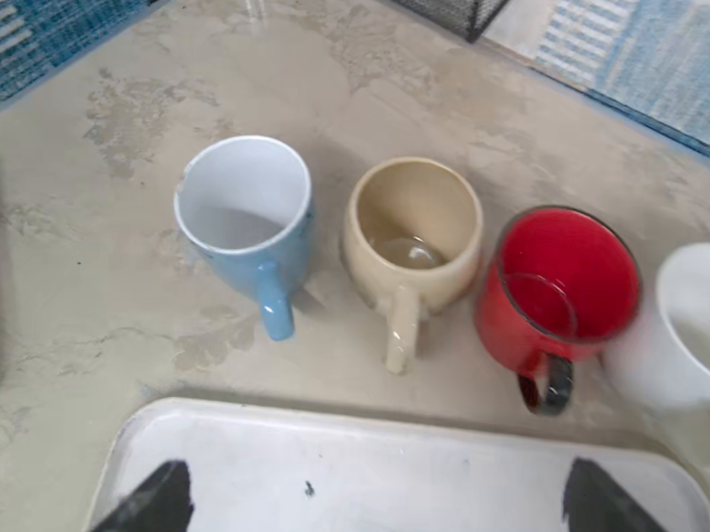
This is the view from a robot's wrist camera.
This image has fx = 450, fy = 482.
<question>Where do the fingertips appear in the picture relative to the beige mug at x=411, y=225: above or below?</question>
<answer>Below</answer>
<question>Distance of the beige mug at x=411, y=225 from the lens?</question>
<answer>Approximately 14.4 in</answer>
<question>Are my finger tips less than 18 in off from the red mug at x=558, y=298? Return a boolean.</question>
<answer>True</answer>
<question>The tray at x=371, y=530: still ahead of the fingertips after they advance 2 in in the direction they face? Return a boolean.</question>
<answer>True</answer>
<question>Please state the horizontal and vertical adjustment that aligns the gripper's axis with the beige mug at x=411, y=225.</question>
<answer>Right by 1.2 in / down by 2.7 in</answer>
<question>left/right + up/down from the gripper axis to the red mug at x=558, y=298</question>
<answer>Right by 5.6 in / down by 4.3 in</answer>
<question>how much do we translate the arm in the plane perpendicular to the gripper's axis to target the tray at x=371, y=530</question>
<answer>Left by 0.1 in / down by 7.5 in</answer>
